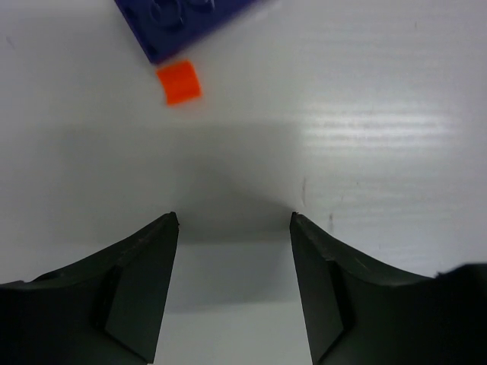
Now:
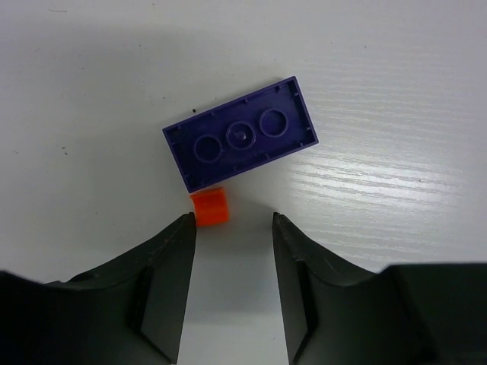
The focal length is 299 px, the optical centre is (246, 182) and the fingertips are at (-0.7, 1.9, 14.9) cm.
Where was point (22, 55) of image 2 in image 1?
out of view
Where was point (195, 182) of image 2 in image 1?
[157, 54]
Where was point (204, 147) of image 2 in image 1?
[160, 9]
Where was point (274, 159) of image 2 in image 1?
[238, 16]
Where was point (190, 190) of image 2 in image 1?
[153, 61]
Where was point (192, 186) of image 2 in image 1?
[154, 55]
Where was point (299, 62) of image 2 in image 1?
out of view
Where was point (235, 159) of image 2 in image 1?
[198, 22]
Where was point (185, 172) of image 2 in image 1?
[142, 38]
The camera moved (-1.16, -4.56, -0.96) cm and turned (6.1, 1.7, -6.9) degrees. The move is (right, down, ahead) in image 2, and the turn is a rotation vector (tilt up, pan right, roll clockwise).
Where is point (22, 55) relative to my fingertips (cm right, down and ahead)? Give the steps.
Match in image 1: out of view, so can't triangulate
Estimated depth ≈ 13.8 cm
Right of the camera ≈ -10.5 cm
Down from the camera ≈ -6.0 cm
From the fingertips = (right, down, depth) - fingertips = (-10.5, -6.0, 13.8) - (-0.7, 1.9, 14.9) = (-9.8, -7.9, -1.1) cm
If I closed now, would that point be between the fingertips? no
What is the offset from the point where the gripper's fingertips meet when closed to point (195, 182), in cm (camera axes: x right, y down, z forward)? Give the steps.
Match in image 1: (157, 54)
Lens distortion: small
Corrected for the turn = (157, 54) rotated by (-6.1, -1.7, 6.9) degrees = (165, 79)
Parallax in y = 79 - 182 = -103 px
Pixels from centre = 79 - 182 = -103 px
Depth = (focal length · move down - pixels from centre · move ahead) / parallax = (299 · (-4.56) - (-103) · (-0.96)) / (-103) = (-1363.44 - 98.88) / (-103) = -1462.32 / (-103) = 14.2 cm
Right of the camera = (x - centre x) · depth / focal length = (195 - 246) · 14.2 / 299 = -2.4 cm
Down from the camera = (y - centre y) · depth / focal length = (182 - 182) · 14.2 / 299 = 0.0 cm
From the fingertips = (right, down, depth) - fingertips = (-2.4, 0.0, 14.2) - (-0.7, 1.9, 14.9) = (-1.7, -1.9, -0.7) cm
If I closed now, would that point be between the fingertips? maybe
